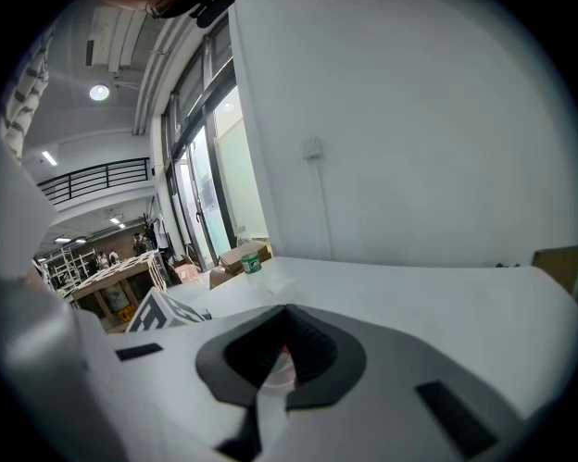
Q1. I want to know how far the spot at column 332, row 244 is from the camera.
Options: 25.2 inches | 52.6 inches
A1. 25.2 inches

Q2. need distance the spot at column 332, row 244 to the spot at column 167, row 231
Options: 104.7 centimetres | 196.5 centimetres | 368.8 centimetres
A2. 368.8 centimetres

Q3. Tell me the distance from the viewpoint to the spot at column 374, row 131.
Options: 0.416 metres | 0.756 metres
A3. 0.416 metres

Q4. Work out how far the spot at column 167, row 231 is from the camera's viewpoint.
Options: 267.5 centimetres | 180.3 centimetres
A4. 267.5 centimetres

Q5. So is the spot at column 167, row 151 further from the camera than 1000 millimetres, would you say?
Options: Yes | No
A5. Yes

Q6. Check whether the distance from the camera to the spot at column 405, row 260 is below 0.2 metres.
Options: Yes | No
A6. No

